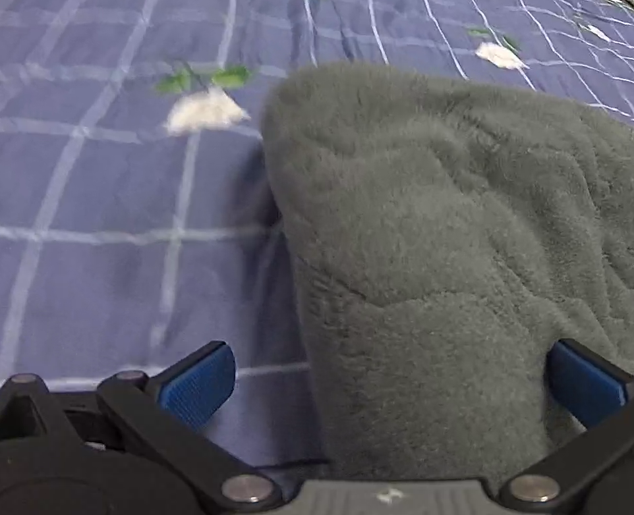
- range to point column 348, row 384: 13 cm
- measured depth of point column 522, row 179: 15 cm
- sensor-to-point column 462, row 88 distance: 16 cm
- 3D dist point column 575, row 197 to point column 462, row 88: 6 cm
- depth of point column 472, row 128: 16 cm
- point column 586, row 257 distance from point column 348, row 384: 9 cm
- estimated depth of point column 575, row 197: 15 cm
